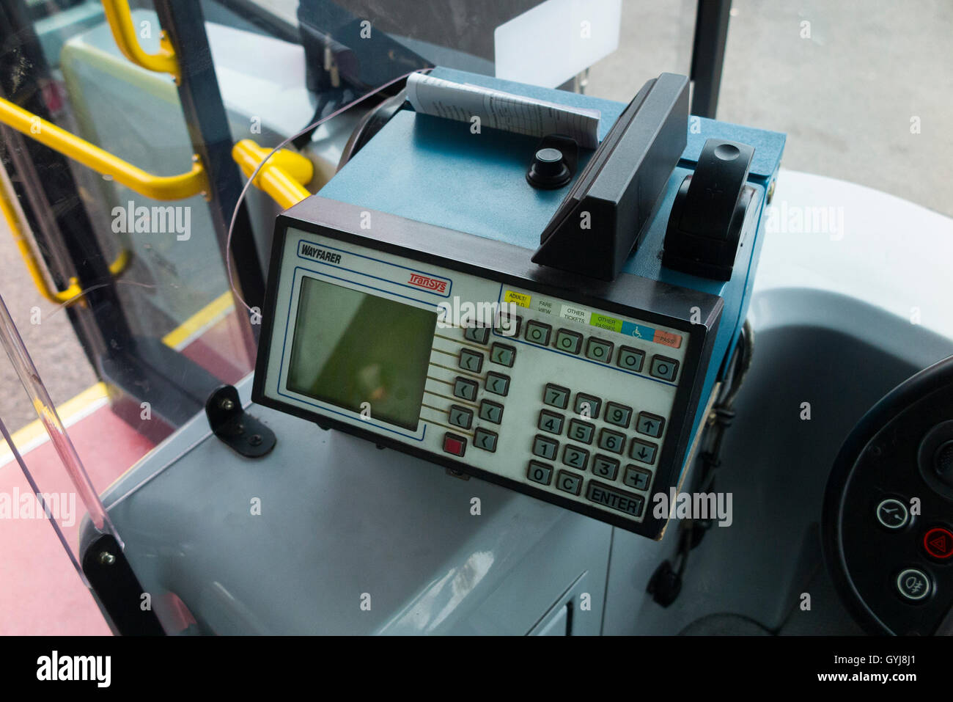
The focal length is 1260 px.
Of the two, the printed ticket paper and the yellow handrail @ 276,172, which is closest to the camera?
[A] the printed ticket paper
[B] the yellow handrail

[A]

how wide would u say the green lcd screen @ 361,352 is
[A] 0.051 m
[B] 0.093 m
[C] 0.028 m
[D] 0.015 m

[B]

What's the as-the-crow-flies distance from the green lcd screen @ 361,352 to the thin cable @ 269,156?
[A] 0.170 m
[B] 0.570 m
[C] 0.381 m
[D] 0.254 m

[A]

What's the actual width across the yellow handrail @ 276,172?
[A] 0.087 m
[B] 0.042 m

[B]

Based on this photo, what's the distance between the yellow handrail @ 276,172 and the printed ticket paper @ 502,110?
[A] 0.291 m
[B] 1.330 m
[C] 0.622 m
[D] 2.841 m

[A]

